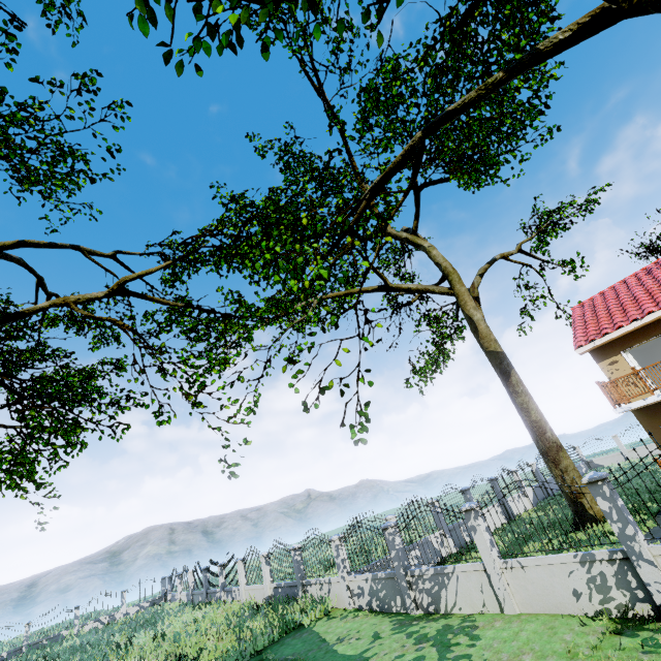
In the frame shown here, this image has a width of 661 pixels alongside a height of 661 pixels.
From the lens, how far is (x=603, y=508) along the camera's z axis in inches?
264

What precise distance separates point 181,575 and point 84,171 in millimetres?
30472

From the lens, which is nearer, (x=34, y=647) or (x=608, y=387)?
(x=608, y=387)

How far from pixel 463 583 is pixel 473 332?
11562 millimetres

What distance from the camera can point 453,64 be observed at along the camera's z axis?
9453mm

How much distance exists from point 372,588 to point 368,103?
52.0 feet

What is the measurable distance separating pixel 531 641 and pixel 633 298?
15.8m

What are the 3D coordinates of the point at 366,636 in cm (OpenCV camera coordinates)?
(97, 835, 901)

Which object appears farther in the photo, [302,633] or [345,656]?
[302,633]

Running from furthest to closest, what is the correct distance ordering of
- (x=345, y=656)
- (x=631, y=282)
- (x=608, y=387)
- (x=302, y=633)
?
(x=631, y=282)
(x=608, y=387)
(x=302, y=633)
(x=345, y=656)

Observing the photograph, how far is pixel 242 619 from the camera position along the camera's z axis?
13820mm

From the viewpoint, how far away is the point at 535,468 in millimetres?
24375

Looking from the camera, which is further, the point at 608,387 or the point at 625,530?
the point at 608,387

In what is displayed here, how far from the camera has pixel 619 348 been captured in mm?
14664

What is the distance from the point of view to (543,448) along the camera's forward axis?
14844mm

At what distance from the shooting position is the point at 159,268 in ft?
39.0

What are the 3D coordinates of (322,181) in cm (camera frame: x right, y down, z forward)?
(-56, -1085, 2403)

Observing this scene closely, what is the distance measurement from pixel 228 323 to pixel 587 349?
16.0 meters

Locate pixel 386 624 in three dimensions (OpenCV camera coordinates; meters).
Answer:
(1.61, 8.40, 9.45)

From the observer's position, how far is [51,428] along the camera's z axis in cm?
1325

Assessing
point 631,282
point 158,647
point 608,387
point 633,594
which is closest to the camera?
point 633,594

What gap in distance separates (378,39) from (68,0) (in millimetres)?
10467

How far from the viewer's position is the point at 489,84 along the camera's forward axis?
5980 millimetres
